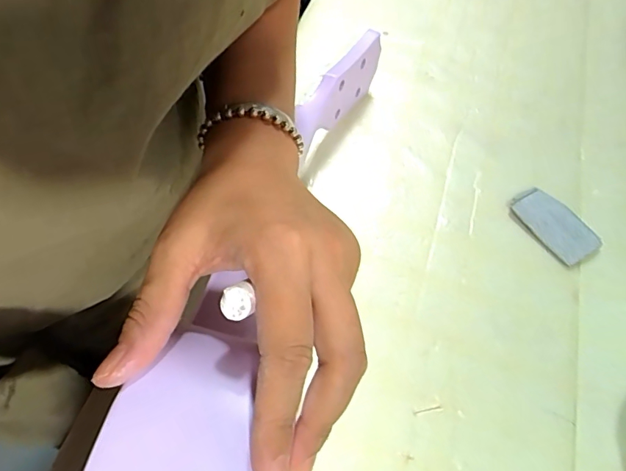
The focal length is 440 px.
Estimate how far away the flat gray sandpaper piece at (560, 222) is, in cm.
37.7
